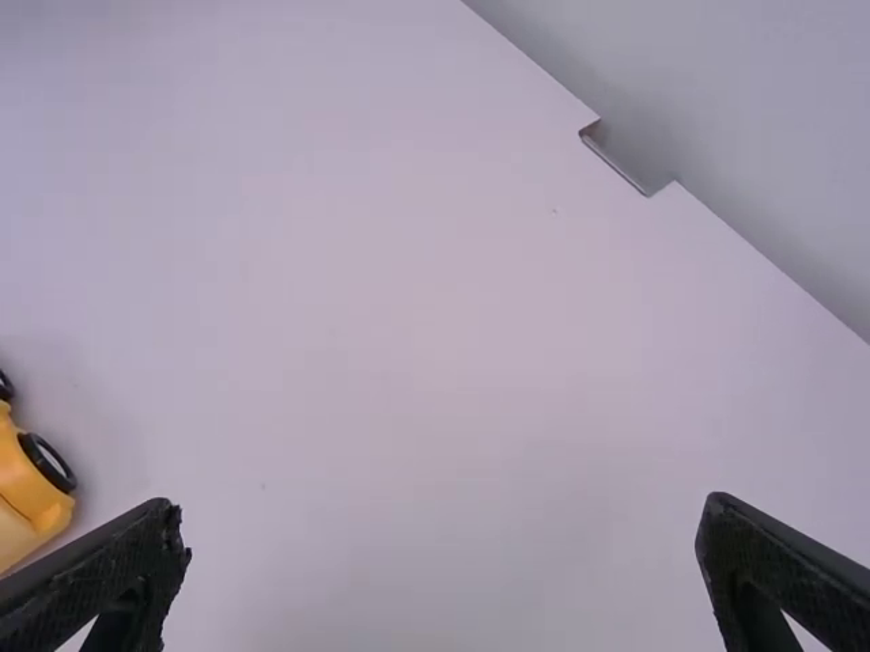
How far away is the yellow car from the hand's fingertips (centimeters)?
Something like 16.9 centimeters.
